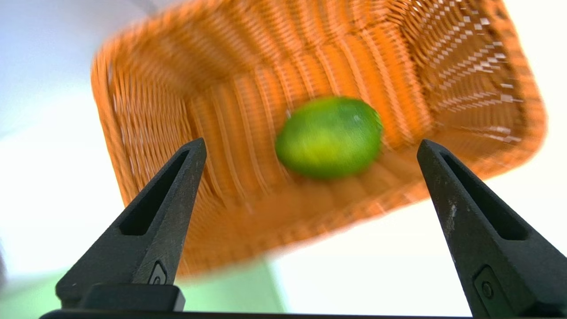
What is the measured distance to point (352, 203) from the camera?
0.20m

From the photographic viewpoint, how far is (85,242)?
12.88 inches

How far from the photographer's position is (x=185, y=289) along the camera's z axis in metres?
0.30

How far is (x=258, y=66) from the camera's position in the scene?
0.29m

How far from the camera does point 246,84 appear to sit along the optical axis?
0.962 ft

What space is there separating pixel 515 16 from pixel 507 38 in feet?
0.42

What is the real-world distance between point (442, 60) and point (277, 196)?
184mm

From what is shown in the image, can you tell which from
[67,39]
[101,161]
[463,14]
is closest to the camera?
[463,14]

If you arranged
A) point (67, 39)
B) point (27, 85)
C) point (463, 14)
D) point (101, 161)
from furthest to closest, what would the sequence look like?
1. point (101, 161)
2. point (27, 85)
3. point (67, 39)
4. point (463, 14)

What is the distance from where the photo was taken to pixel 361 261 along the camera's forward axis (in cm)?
27.7

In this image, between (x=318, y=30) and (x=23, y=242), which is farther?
(x=23, y=242)

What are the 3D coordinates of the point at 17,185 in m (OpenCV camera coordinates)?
(-0.327, 0.030, 0.348)

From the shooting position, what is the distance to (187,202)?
9.9 centimetres

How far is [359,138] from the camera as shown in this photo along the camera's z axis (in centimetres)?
22.8

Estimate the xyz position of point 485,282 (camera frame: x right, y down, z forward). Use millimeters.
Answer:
(53, 32, 75)

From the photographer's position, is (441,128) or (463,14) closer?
(463,14)

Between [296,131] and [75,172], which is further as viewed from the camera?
[75,172]

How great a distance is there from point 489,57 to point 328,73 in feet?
0.43

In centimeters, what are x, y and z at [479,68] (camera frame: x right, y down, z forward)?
(13.8, -6.6, 20.3)

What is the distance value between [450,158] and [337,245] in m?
0.20

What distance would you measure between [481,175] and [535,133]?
0.128 ft

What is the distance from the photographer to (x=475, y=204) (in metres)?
0.09

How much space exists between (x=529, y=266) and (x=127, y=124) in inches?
10.20
